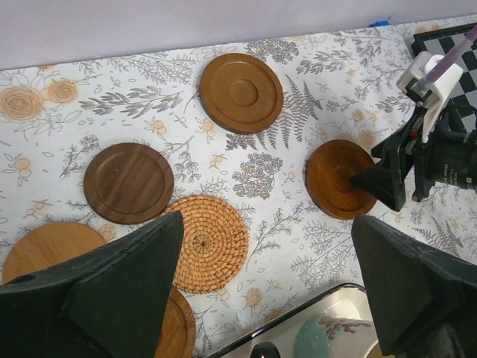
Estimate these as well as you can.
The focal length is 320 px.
Determine how far the end effector tips are from the dark coaster near (338, 159). I need it in metres. -> 0.306 metres.
What is the depth value of the woven coaster near (213, 253) (metres)? -> 0.356 metres.
Tell me whether the round mid-brown coaster near (240, 85) is left or right of the end effector. -> Left.
Is the gripper going to be short of the round mid-brown coaster near (240, 85) even after moving 0.54 metres in the direction it points? Answer yes or no. -> No.
In this picture, the woven coaster near (213, 253) is left of the gripper or right? -> Left.
